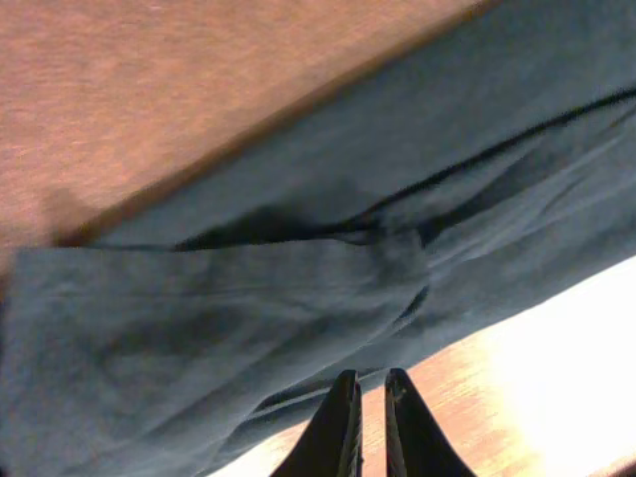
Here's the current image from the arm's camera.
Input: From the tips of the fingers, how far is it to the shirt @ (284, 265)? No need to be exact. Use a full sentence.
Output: The distance from the fingertips to the shirt @ (284, 265) is 5in.
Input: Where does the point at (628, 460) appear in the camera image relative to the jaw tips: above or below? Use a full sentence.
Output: The point at (628, 460) appears below the jaw tips in the camera image.
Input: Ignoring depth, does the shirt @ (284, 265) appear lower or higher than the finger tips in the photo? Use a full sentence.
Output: In the photo, the shirt @ (284, 265) appears higher than the finger tips.
